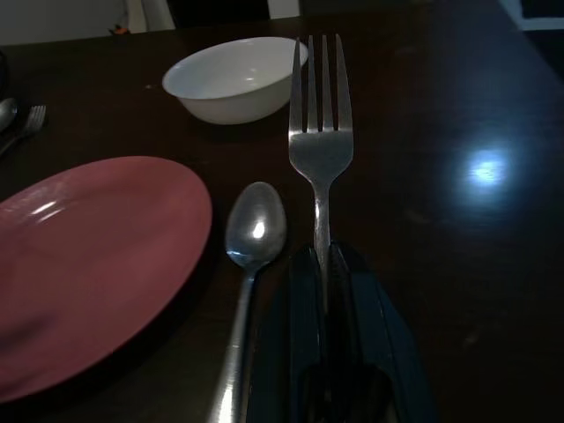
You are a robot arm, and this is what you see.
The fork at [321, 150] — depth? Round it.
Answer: That's 13 cm.
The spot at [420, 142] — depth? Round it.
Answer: Around 29 cm.
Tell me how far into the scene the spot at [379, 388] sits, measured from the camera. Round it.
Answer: Maybe 7 cm.
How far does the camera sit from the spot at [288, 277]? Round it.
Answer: The spot at [288, 277] sits about 9 cm away.
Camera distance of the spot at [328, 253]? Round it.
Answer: I'd estimate 10 cm.
